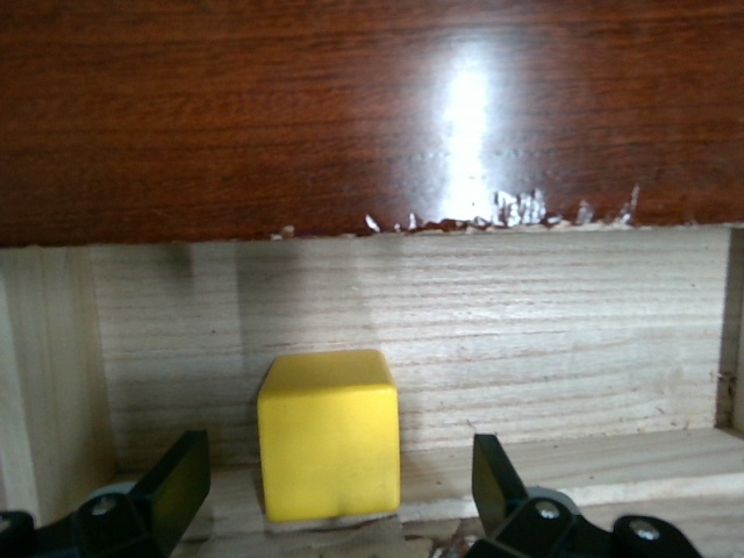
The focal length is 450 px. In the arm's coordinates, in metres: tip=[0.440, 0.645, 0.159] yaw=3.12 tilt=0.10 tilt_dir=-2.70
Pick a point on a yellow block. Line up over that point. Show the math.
Yellow block: at (327, 403)
Spot straight below the gripper: (345, 444)
Offset right in the picture ~ -0.006 m
Offset up in the picture ~ 0.017 m
Picture right, in the arm's axes = (cos(yaw), sin(yaw)) = (cos(3.12), sin(3.12)) = (-1.000, 0.022)
Picture up, in the arm's axes = (-sin(yaw), cos(yaw)) = (-0.022, -1.000)
Move = offset right * picture right + offset up * picture up = -0.006 * (-1.000, 0.022) + 0.017 * (-0.022, -1.000) = (0.006, -0.017) m
Target = tip + move = (0.440, 0.645) + (0.006, -0.017) = (0.446, 0.628) m
Distance to move = sqrt(0.006**2 + (-0.017)**2) = 0.018 m
Lined up before the move (within 0.02 m)? 0.018 < 0.02, so yes
